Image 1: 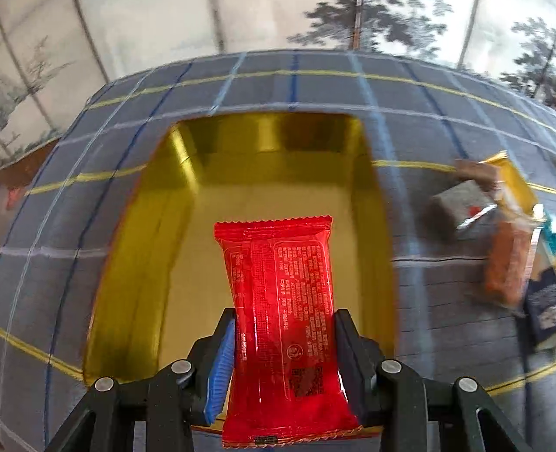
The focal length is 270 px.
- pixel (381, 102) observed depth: 12.3 inches.
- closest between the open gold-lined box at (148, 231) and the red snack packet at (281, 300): The red snack packet.
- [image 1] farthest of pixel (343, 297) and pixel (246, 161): Pixel (246, 161).
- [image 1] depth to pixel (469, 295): 6.4 inches.
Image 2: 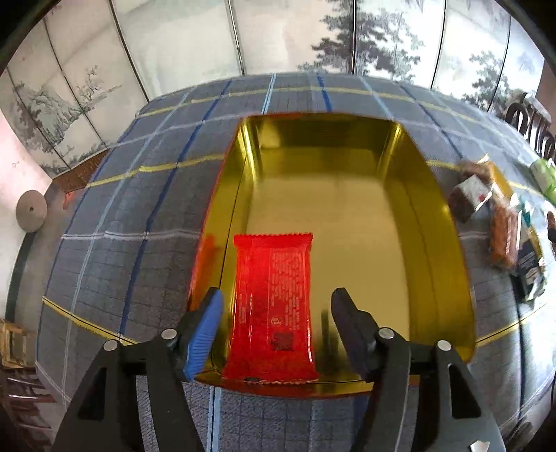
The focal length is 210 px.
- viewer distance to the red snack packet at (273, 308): 5.3 inches.
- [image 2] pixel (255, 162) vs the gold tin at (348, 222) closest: The gold tin at (348, 222).
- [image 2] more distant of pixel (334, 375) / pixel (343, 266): Pixel (343, 266).
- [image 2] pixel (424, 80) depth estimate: 26.2 inches.
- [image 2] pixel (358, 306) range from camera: 5.7 inches.
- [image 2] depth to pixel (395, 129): 7.3 inches.
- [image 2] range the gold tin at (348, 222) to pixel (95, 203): 13.7 inches.
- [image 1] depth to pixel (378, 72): 14.7 inches.
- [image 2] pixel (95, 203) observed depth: 9.3 inches.
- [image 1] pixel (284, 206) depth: 8.7 inches.
